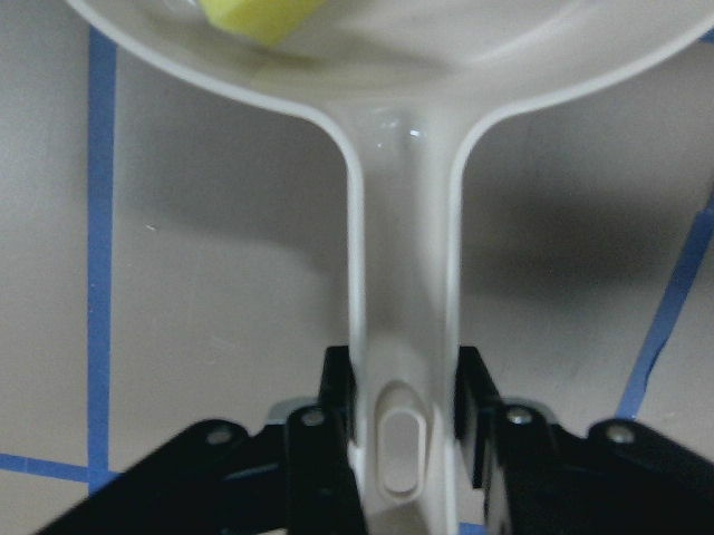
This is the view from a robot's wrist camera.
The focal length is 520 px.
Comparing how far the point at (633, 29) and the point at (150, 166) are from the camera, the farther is the point at (150, 166).
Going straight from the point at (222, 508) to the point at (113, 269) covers 13.7 cm.
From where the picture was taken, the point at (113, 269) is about 20.4 cm away.
